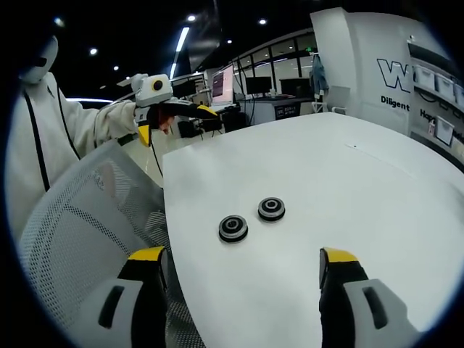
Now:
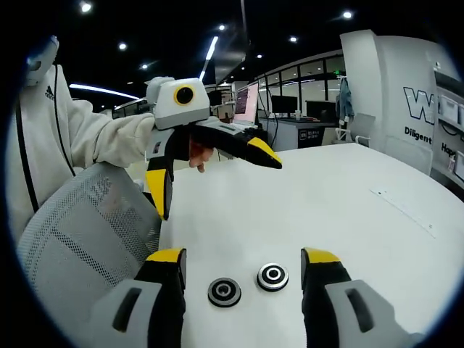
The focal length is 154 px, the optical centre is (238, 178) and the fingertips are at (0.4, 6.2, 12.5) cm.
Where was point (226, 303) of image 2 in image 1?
[235, 235]
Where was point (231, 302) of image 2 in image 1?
[240, 234]
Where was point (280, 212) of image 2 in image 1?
[266, 166]
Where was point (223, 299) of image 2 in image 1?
[233, 232]
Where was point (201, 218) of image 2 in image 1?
[197, 179]
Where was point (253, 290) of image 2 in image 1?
[256, 221]
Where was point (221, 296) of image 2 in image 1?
[231, 230]
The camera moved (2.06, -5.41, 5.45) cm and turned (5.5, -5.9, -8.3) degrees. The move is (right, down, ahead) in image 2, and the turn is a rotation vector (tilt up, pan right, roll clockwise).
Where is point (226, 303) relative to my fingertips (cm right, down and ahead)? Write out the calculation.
Match in image 1: (235, 235)
Lens distortion: too large to triangulate
Estimated depth ≈ 13.9 cm
Right of the camera ≈ -1.5 cm
Down from the camera ≈ 15.1 cm
Offset = (right, down, depth) − fingertips = (-1.5, 15.1, 13.9) − (0.4, 6.2, 12.5) = (-1.9, 8.9, 1.4) cm
Between the fingers? no
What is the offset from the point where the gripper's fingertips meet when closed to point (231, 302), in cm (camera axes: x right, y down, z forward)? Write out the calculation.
Match in image 1: (240, 234)
Lens distortion: too large to triangulate
Estimated depth ≈ 14.1 cm
Right of the camera ≈ -0.9 cm
Down from the camera ≈ 15.1 cm
Offset = (right, down, depth) − fingertips = (-0.9, 15.1, 14.1) − (0.4, 6.2, 12.5) = (-1.3, 8.9, 1.6) cm
Between the fingers? no
